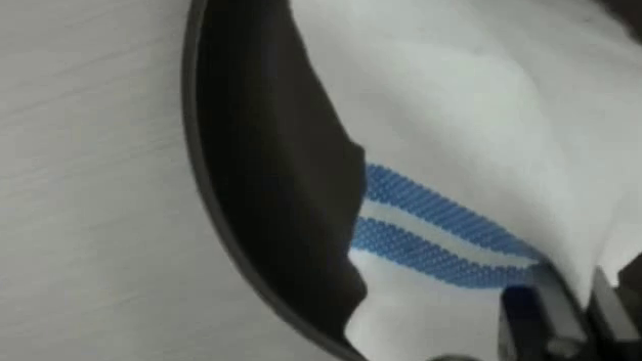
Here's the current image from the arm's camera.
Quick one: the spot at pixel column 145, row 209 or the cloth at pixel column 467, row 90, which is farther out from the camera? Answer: the spot at pixel column 145, row 209
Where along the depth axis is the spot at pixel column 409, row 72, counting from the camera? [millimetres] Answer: 150mm
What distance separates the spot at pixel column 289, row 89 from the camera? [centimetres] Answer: 38.9cm
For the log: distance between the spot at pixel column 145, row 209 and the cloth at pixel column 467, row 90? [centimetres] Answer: 31.0cm
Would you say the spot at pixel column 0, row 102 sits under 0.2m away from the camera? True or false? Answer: false
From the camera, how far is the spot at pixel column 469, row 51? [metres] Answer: 0.145m
